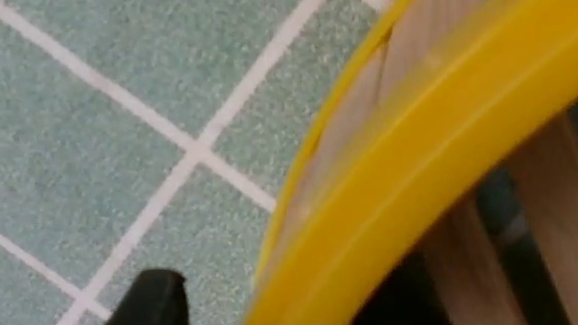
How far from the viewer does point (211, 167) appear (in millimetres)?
171

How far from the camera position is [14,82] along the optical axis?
0.167 meters

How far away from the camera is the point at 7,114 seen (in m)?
0.170

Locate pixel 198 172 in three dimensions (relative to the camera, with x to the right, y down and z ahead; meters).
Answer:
(-0.017, 0.002, 0.172)

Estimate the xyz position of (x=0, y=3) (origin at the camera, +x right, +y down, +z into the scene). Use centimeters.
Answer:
(-5.1, -2.8, 16.0)

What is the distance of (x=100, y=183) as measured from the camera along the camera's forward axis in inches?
6.87

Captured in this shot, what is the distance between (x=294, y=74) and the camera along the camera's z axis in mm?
161

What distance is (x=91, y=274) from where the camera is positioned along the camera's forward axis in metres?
0.184

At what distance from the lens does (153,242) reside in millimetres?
179

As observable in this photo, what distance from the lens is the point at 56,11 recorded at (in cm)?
16.0

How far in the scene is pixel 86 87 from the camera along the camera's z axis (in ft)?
0.544

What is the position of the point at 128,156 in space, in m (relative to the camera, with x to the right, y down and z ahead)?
(-0.030, -0.001, 0.172)
